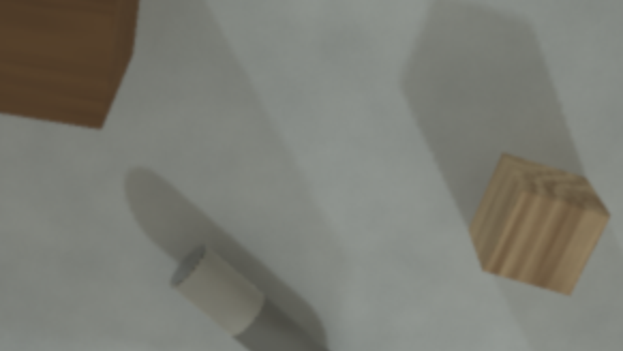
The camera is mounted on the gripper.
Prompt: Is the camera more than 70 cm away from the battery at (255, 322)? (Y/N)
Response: N.

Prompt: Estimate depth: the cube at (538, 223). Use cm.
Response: Roughly 32.3 cm.

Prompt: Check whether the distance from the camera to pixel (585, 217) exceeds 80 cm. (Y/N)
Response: N.

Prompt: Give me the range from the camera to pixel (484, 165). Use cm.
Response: Roughly 34.8 cm.

